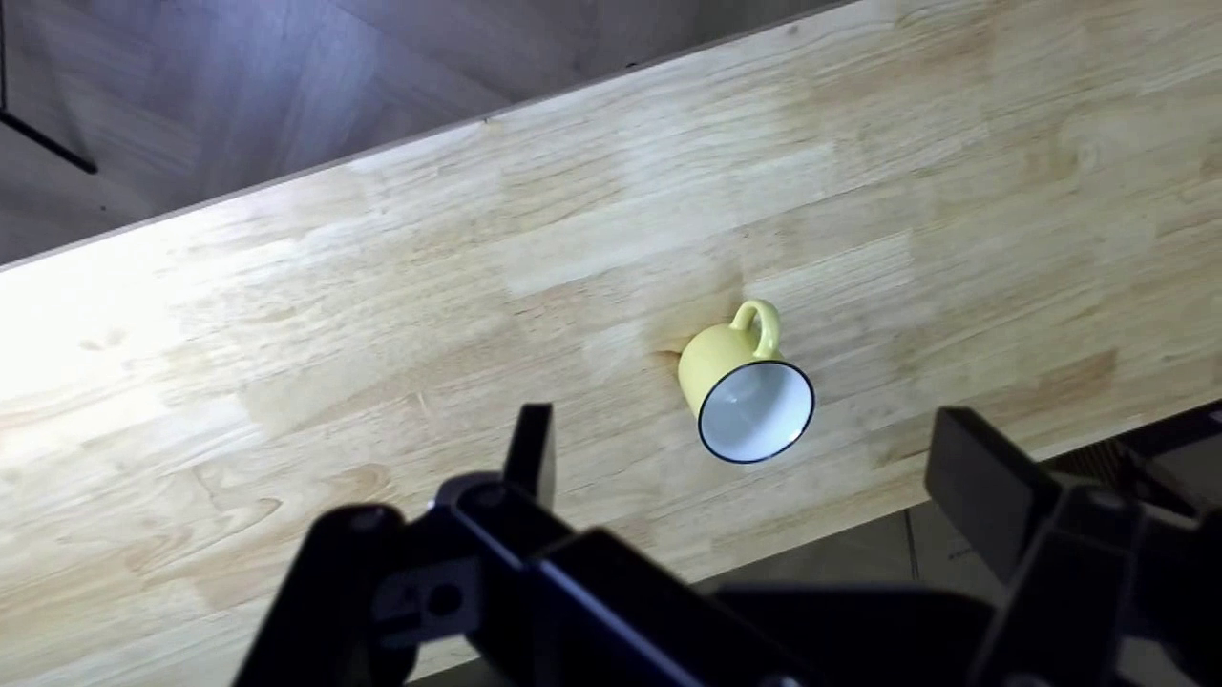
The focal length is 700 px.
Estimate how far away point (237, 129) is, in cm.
114.0
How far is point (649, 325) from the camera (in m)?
0.60
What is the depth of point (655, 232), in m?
0.56
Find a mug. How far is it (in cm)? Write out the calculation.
Pixel: (748, 392)
Endpoints: (715, 325), (776, 454)
Apparent size = √((776 - 715)² + (454 - 325)²) = 143 px
True size ≈ 11.8 cm
Distance from the camera = focal length × true size / apparent size = 700 × 11.8 / 143 = 57.8 cm
